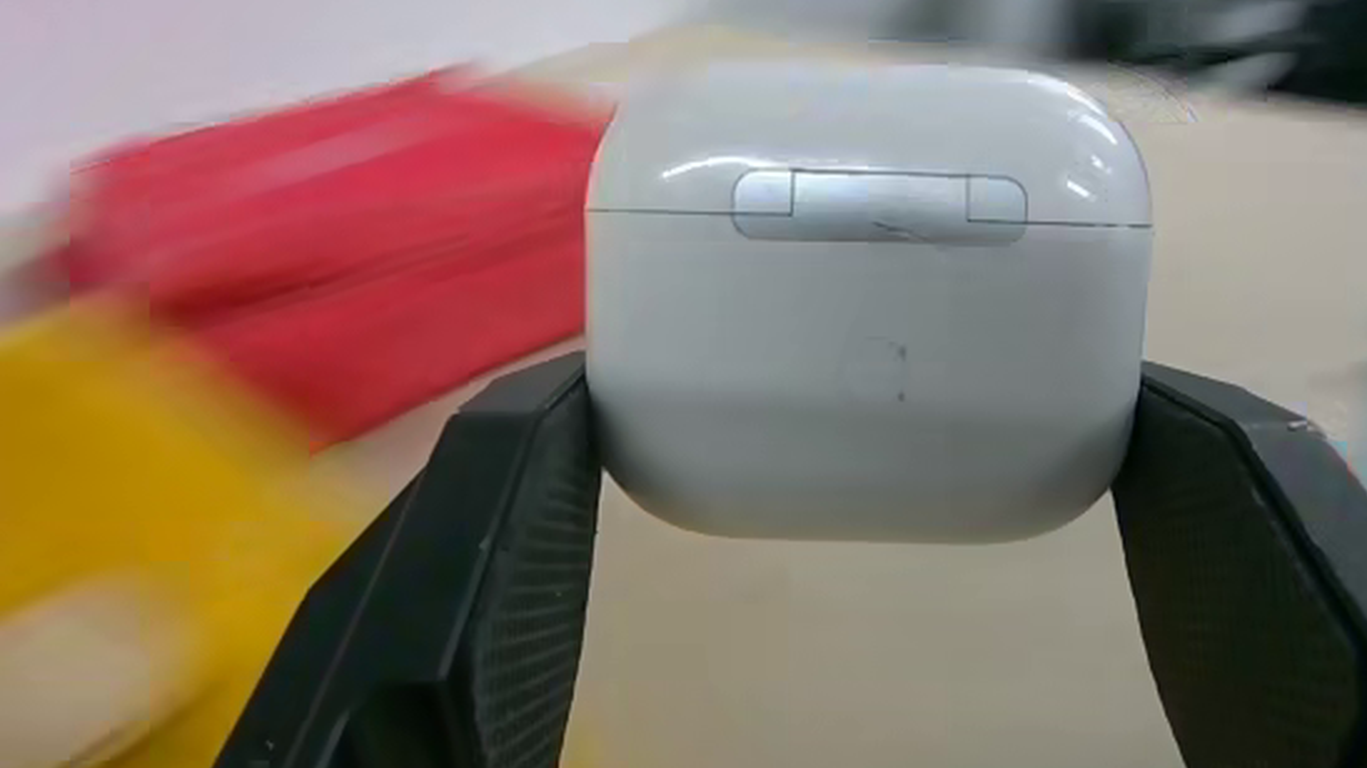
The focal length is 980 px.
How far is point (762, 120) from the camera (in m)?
0.087
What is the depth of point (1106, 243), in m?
0.084
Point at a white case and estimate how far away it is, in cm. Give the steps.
Pixel: (869, 278)
Opposite edges: (591, 297), (1144, 307)
Span in pixels = √((1144 - 591)² + (307 - 297)²) = 553 px
Actual span ≈ 4.9 cm
Depth = focal length × actual span / span in pixels = 980 × 4.9 / 553 = 8.7 cm
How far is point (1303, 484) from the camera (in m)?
0.069
